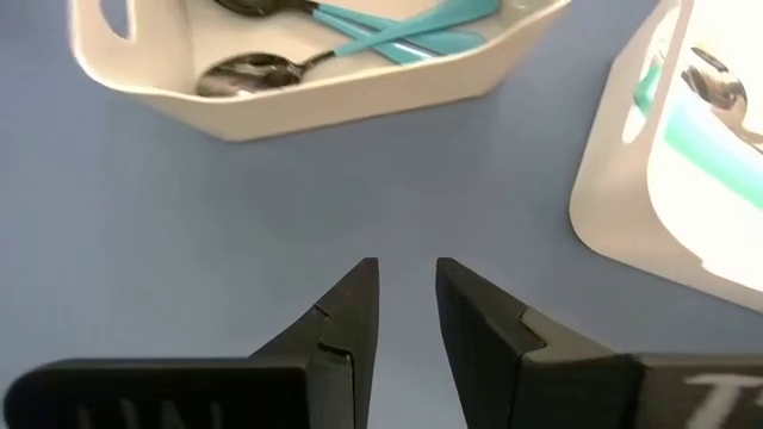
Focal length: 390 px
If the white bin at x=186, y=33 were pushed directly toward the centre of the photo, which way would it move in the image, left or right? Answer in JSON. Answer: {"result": "right"}
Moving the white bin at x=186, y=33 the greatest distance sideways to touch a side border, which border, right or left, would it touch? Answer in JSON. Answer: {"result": "right"}
